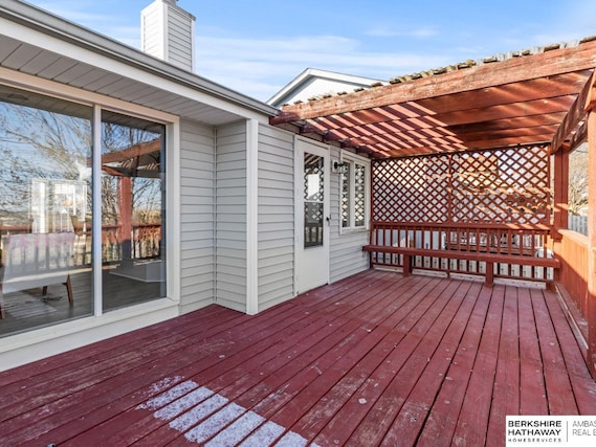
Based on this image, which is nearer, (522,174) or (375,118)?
(375,118)

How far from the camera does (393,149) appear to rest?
18.0 ft

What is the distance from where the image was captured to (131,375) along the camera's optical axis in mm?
2275

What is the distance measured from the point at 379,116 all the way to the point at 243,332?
2670 millimetres

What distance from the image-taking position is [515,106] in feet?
10.4

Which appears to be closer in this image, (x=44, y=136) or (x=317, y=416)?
(x=317, y=416)

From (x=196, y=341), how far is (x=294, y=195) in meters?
2.17

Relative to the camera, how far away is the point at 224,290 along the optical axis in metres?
3.84

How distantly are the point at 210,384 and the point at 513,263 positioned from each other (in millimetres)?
4453

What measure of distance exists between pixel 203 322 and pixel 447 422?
2349 mm

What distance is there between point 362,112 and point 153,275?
9.27 feet

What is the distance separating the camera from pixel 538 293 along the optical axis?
452 centimetres

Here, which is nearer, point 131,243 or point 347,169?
point 131,243

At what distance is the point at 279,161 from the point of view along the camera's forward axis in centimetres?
397

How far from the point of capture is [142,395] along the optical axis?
6.66 feet

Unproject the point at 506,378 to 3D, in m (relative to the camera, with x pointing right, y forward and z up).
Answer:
(1.44, 2.28, -1.07)

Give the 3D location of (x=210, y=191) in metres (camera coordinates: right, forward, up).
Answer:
(-1.05, 3.84, 0.39)

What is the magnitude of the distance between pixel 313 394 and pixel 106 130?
9.26 feet

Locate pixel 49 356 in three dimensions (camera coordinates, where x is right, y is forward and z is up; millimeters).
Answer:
(-1971, 2535, -1055)

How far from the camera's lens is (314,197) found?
15.3 feet

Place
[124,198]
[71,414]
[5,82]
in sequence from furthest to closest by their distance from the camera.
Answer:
[124,198] → [5,82] → [71,414]

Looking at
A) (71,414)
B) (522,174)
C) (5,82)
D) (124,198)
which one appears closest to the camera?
(71,414)

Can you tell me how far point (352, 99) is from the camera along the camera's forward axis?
3.08 metres
